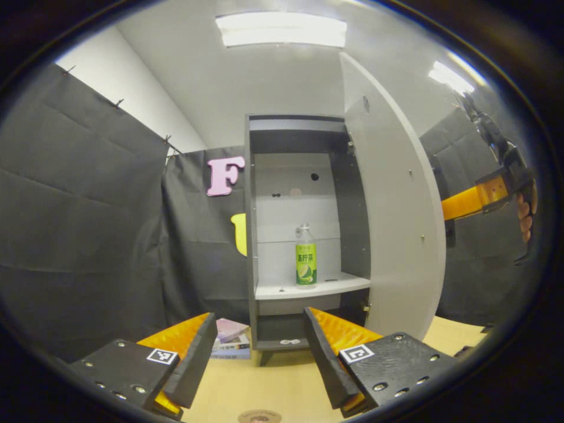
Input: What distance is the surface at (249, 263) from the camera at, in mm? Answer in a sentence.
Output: The surface at (249, 263) lies at roughly 477 mm from the camera.
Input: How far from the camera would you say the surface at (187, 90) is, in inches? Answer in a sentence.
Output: The estimated depth of the surface at (187, 90) from the camera is 74.1 in.
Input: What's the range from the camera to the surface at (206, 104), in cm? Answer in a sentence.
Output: Measured from the camera, the surface at (206, 104) is 227.4 cm away.
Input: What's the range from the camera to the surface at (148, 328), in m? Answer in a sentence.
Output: The z-distance from the camera to the surface at (148, 328) is 0.675 m.
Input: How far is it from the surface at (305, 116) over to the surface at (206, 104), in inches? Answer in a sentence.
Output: Measured in 3D, the distance from the surface at (305, 116) to the surface at (206, 104) is 98.5 in.
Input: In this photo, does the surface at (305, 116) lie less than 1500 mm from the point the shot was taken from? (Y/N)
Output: Y
